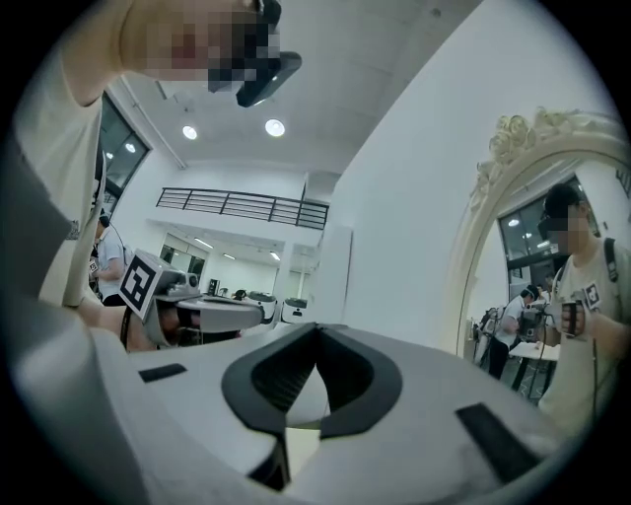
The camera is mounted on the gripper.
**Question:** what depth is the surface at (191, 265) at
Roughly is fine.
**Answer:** Depth: 5.7 metres.

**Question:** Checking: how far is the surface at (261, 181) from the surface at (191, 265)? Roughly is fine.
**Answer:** Best guess: 5.1 metres.

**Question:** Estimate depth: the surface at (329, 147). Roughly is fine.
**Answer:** It's roughly 4.1 metres from the lens.

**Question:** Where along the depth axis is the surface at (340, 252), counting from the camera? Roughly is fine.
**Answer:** It's 1.3 metres away.

